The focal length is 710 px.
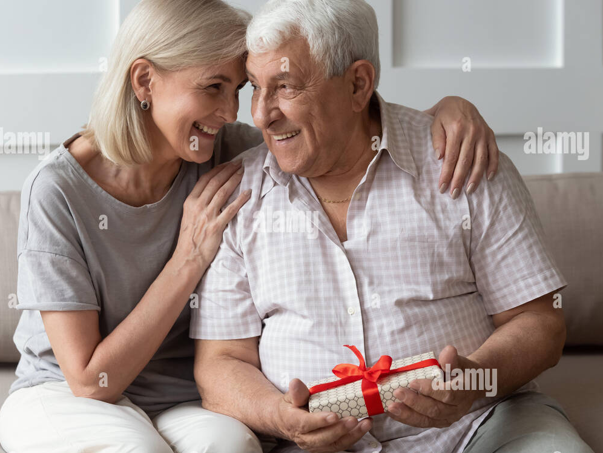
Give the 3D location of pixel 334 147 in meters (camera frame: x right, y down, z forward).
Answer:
(0.07, -0.16, 1.44)

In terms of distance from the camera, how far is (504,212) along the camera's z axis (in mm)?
1418

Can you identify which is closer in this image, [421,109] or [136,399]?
[136,399]

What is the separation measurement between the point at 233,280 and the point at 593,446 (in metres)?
0.81

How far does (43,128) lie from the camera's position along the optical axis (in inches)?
86.0

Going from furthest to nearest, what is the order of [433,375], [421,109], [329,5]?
1. [421,109]
2. [329,5]
3. [433,375]

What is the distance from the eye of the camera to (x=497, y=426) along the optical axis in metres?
1.34

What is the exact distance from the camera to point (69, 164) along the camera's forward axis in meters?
1.46

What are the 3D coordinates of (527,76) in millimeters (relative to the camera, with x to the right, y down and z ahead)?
(709, -472, 2274)

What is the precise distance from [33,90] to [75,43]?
20 cm

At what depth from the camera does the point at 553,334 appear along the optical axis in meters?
1.39

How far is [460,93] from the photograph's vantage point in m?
2.28

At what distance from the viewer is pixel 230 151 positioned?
5.50ft

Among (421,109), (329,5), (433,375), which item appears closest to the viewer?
(433,375)

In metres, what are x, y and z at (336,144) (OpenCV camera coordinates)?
(0.07, -0.17, 1.44)

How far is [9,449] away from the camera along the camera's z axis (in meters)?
1.38

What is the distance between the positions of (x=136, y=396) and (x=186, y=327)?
0.60ft

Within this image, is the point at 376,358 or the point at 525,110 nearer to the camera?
the point at 376,358

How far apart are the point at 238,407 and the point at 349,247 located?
15.0 inches

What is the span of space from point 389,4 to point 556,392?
4.08 feet

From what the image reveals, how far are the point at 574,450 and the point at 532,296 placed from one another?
0.99 ft

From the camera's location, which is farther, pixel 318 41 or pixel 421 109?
pixel 421 109

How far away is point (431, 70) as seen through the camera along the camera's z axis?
225cm
